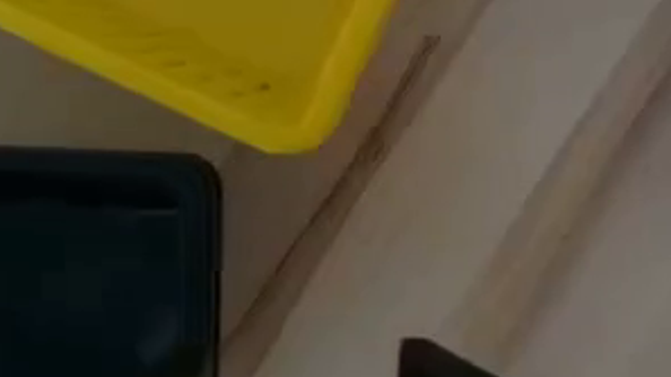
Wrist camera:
camera-to-point at (x=281, y=287) distance: 0.250 m.
more remote of the point at (x=480, y=95) and the point at (x=308, y=114): The point at (x=480, y=95).
measured depth of the point at (x=358, y=93): 0.246 m.
camera depth of the point at (x=75, y=118): 0.252 m.
depth reading for the point at (x=157, y=134): 0.250 m.
